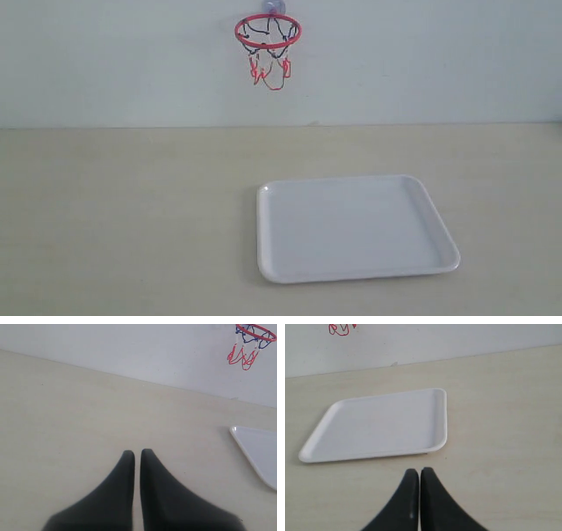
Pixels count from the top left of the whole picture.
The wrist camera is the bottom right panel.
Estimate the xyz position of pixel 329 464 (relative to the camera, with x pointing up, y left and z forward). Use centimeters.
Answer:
(-6.2, 15.7, 41.2)

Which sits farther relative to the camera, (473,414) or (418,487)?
(473,414)

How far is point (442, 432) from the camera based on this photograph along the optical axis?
41.9 centimetres

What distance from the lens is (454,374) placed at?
1.944 feet

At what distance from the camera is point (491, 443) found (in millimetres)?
383

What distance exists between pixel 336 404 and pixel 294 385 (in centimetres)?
25.0

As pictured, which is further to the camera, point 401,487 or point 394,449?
point 394,449

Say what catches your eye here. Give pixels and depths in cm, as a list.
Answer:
- whole tray (380, 425): 47.1 cm

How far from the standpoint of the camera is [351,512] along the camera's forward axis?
1.070 ft

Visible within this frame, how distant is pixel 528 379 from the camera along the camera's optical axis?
0.512 metres

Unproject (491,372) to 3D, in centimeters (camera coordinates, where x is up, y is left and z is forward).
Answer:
(12.9, -15.8, 56.8)

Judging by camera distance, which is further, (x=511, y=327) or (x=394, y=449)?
(x=511, y=327)

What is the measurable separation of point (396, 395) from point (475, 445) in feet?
0.799

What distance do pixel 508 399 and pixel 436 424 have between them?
0.147m

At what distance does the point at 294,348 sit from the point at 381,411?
39.7cm

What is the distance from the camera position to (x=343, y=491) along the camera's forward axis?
357 mm

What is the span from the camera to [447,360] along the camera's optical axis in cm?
66.4

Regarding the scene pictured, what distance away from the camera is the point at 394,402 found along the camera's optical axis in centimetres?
53.2
